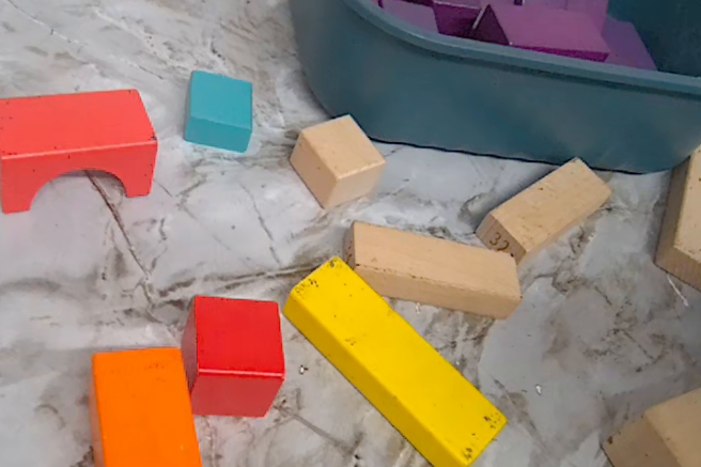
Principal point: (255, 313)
Estimate the offset from the camera to the yellow bar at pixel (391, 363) in cm, expressed along x right, y down, z forward. (5.2, 0.8, 26.3)
